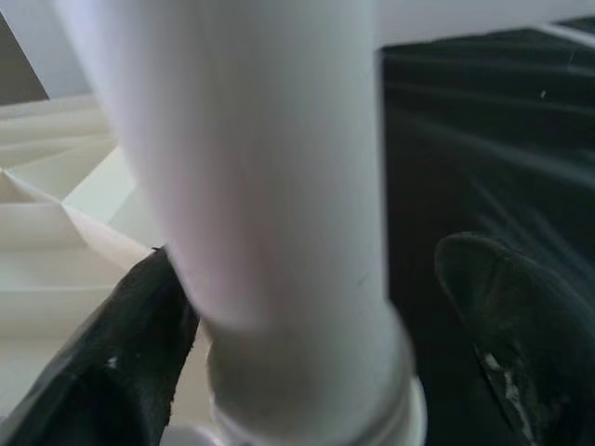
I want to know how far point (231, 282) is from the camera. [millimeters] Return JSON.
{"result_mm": 63}
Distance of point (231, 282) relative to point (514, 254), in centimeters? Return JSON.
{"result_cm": 5.7}
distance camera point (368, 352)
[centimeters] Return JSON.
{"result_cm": 6.5}
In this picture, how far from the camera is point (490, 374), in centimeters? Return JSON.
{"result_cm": 7.3}
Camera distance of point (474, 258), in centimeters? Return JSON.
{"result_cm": 8.4}
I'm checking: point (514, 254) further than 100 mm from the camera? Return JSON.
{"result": false}
